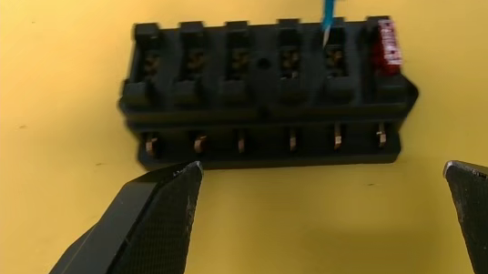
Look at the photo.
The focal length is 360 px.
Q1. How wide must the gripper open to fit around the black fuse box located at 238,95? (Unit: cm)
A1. I'd say 5.0cm.

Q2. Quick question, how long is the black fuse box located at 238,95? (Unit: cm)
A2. About 10.6cm, I think.

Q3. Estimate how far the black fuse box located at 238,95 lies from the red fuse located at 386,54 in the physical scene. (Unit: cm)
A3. They're about 4.8cm apart.

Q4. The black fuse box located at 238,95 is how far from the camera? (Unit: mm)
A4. Estimated at 110mm.

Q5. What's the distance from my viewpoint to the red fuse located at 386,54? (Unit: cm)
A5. Roughly 11.2cm from the viewpoint.

